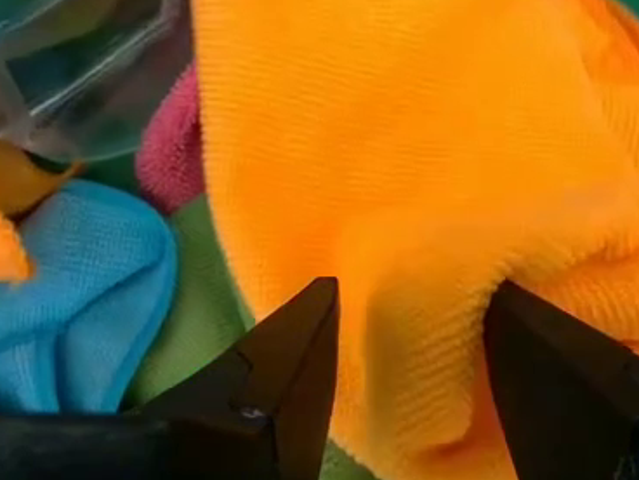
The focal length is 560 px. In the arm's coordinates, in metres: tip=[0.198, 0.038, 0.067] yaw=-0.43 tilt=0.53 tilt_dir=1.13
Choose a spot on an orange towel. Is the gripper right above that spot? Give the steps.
Orange towel: pixel (426, 200)
Spot straight below the gripper: (395, 303)
Gap right in the picture ≈ 0.008 m
Gap up in the picture ≈ 0.021 m
Picture right, in the arm's axes = (cos(yaw), sin(yaw)) = (cos(-0.43), sin(-0.43)) = (0.909, -0.417)
Picture up, in the arm's axes = (-sin(yaw), cos(yaw)) = (0.417, 0.909)
Move = gap right × picture right + gap up × picture up = 0.008 × (0.909, -0.417) + 0.021 × (0.417, 0.909) = (0.016, 0.016) m
Goal = tip + move = (0.198, 0.038) + (0.016, 0.016) = (0.214, 0.054) m
Distance to move = √(0.016² + 0.016²) = 0.023 m
Lined up (within 0.02 m)? 0.023 ≥ 0.02, so no
